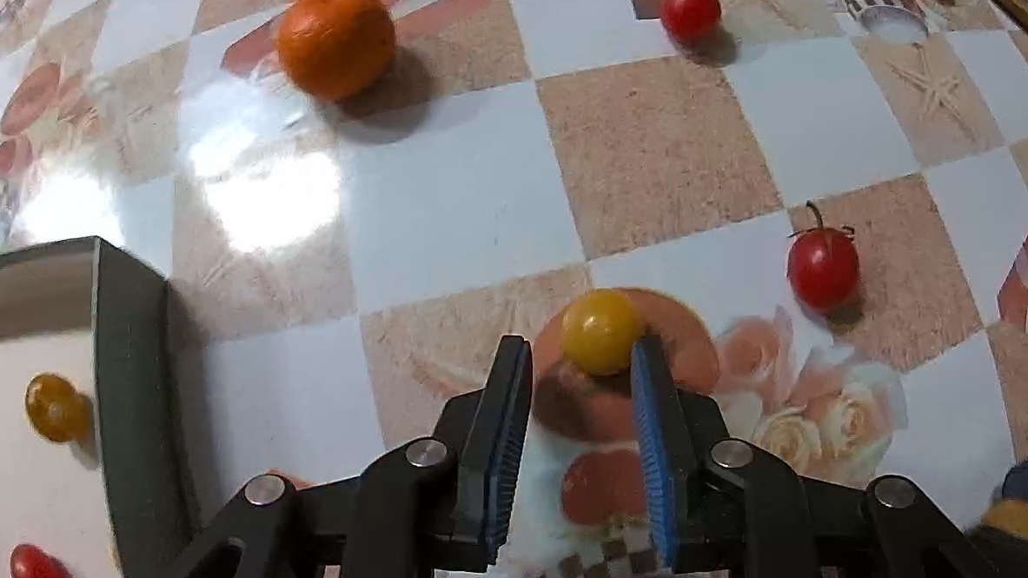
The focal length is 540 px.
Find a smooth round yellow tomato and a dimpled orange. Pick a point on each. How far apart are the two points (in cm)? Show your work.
Smooth round yellow tomato: at (600, 331), depth ≈ 13.0 cm
Dimpled orange: at (334, 39), depth ≈ 14.0 cm
Gap across the image ≈ 11.1 cm
Depth gap = 14.0 - 13.0 = 1.0 cm
Straight-line distance = √(gap across the image² + depth gap²) = √(11.1² + 1.0²) = 11.1 cm
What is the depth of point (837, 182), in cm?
16.8
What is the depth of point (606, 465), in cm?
13.0
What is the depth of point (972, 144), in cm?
18.3
